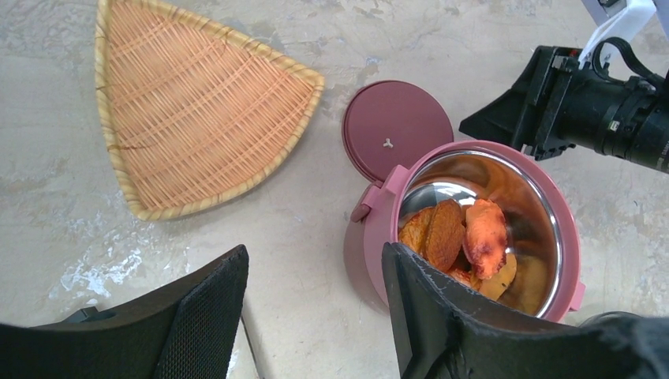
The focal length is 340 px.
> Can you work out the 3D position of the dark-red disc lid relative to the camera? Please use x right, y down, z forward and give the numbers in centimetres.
(7.0, -7.6, 41.1)
